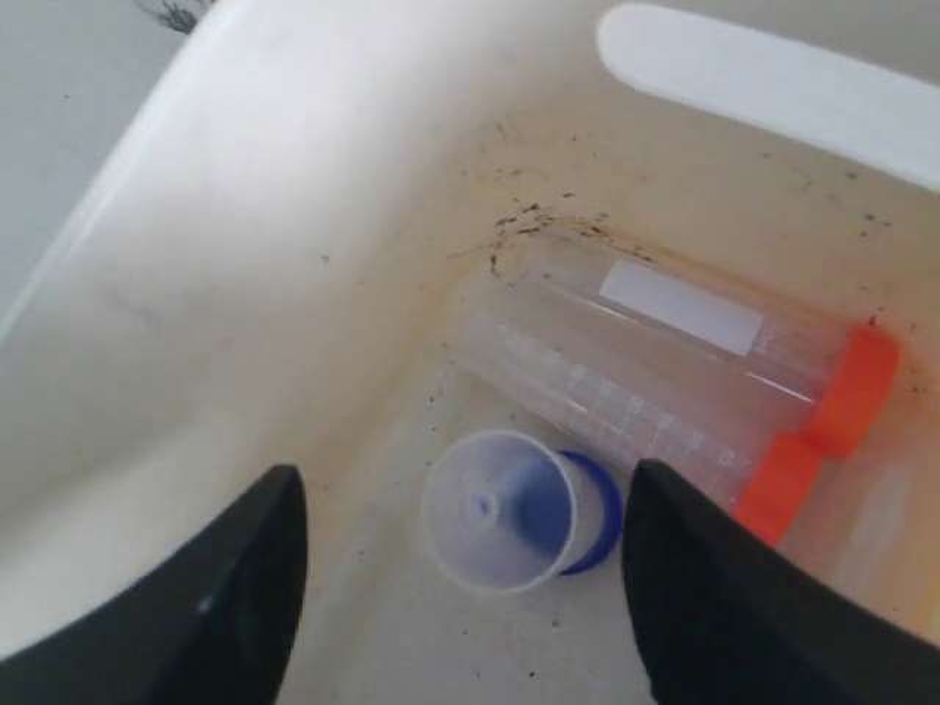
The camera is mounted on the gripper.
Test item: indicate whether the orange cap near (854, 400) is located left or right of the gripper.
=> right
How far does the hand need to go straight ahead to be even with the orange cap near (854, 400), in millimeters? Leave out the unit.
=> 74
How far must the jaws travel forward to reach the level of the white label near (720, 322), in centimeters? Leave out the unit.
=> 11.0
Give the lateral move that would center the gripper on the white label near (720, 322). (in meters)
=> right: 0.081
